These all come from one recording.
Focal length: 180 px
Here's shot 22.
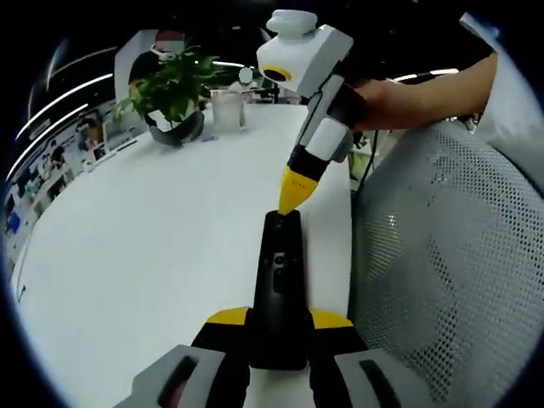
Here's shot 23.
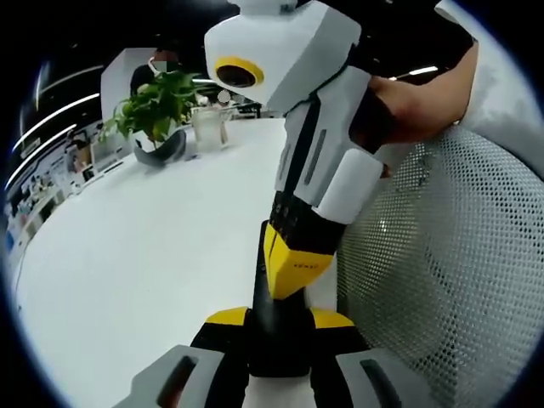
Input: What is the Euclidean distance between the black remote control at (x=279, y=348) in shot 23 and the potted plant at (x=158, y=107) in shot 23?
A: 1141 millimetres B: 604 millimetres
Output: B
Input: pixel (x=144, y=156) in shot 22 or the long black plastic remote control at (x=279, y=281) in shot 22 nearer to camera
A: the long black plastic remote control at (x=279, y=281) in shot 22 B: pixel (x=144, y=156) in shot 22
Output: A
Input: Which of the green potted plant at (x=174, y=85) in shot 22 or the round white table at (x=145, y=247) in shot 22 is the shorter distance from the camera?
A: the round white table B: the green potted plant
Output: A
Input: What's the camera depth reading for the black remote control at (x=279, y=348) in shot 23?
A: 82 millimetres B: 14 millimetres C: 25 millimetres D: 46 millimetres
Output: A
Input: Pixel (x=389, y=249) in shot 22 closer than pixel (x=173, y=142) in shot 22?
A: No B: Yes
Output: B
